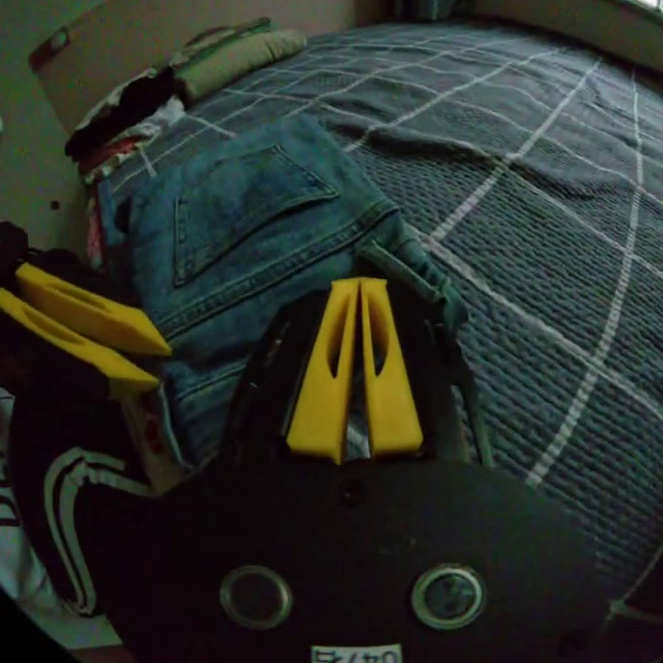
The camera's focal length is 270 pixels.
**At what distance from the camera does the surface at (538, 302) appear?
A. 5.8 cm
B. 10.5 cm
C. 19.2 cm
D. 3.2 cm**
C. 19.2 cm

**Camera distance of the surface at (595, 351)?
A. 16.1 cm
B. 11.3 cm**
A. 16.1 cm

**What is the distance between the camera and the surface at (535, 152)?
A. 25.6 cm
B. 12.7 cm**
A. 25.6 cm

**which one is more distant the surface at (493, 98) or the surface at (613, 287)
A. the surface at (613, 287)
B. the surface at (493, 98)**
B. the surface at (493, 98)

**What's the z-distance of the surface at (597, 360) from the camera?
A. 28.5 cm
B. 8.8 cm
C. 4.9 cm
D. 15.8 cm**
D. 15.8 cm

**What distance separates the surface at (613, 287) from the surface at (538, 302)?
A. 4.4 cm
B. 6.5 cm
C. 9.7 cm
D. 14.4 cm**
C. 9.7 cm

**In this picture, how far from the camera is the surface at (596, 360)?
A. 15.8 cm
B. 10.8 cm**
A. 15.8 cm

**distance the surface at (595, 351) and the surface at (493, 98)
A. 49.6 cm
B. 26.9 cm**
A. 49.6 cm

